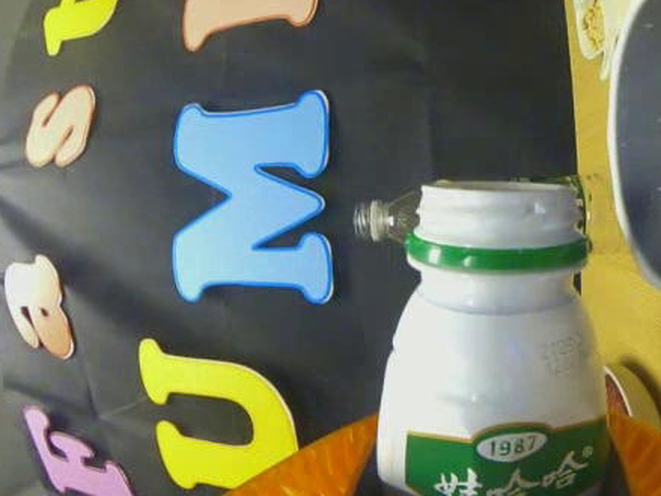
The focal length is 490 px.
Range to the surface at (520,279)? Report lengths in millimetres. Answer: The camera is 92 millimetres from the surface at (520,279).
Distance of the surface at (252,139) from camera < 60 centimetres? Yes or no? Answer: No.
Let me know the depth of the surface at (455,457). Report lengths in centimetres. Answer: 9 centimetres from the camera.
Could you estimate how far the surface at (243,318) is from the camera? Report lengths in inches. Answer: Depth: 31 inches.
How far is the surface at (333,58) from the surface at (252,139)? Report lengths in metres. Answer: Somewhere around 0.20 metres.
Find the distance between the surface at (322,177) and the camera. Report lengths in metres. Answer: Around 0.75 metres.
